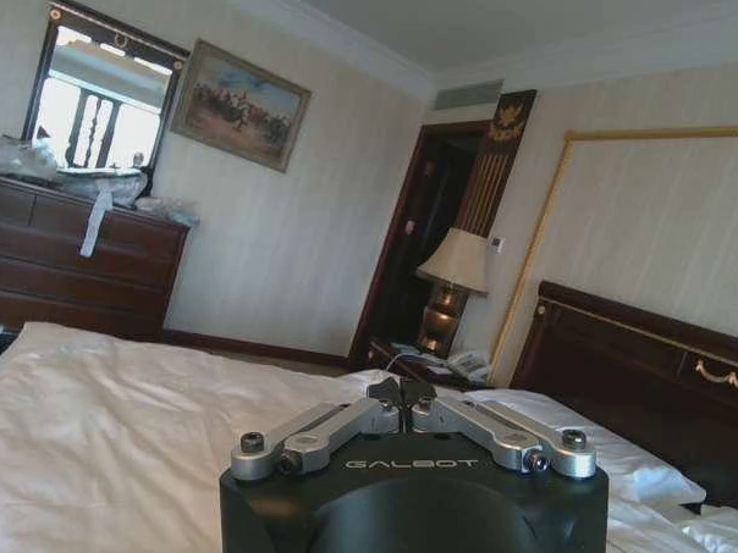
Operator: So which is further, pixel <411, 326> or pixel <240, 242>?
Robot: pixel <411, 326>
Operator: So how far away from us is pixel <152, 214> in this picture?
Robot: 2.79 meters
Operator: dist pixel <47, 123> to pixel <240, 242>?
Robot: 1.34 meters
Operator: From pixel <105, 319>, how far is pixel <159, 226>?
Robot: 0.62 meters
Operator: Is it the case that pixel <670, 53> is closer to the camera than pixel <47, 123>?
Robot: yes
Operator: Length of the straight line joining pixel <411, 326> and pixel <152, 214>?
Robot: 2.25 meters
